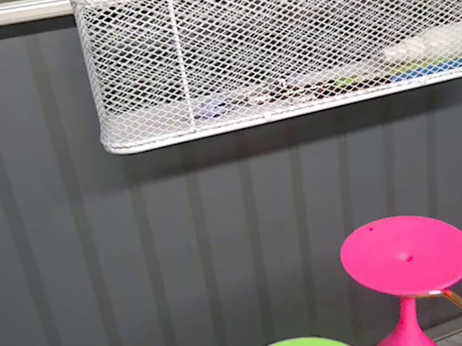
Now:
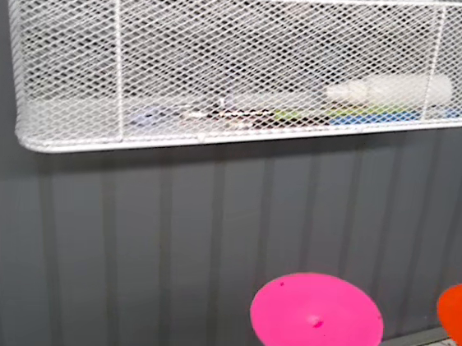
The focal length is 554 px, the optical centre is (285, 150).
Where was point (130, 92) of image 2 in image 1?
[197, 91]
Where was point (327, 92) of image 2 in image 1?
[387, 54]
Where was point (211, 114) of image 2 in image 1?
[276, 95]
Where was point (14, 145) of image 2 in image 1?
[101, 154]
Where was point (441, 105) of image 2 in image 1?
out of view
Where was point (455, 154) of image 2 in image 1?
out of view
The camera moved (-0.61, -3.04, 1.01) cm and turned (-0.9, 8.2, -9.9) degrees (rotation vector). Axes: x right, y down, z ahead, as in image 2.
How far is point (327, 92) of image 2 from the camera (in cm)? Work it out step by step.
Match in image 1: (387, 54)
Lens distortion: small, but non-square pixels can throw off triangulation
Estimated depth ≈ 47.5 cm
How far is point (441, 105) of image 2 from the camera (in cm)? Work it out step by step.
Match in image 1: out of view, so can't triangulate
Estimated depth ≈ 50.5 cm
